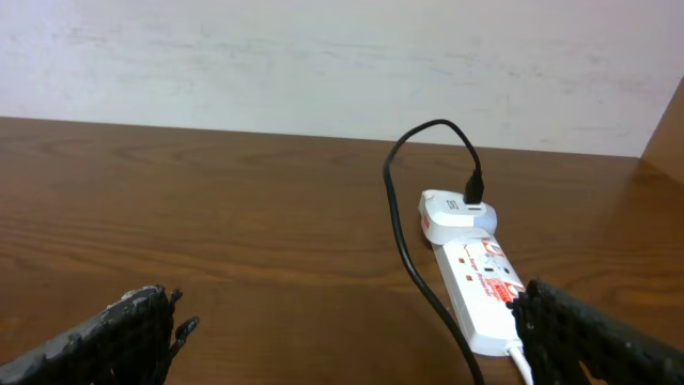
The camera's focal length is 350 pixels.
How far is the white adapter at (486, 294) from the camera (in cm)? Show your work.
Actual span ≈ 16.0 cm
Opposite edges: (448, 191), (509, 354)
Span in the image = √((509 - 448)² + (354 - 191)²) = 174 px
Depth = focal length × actual span / span in the image = 350 × 16.0 / 174 = 32.2 cm
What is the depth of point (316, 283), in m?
0.328
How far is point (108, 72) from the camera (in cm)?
56.4
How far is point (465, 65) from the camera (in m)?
0.562
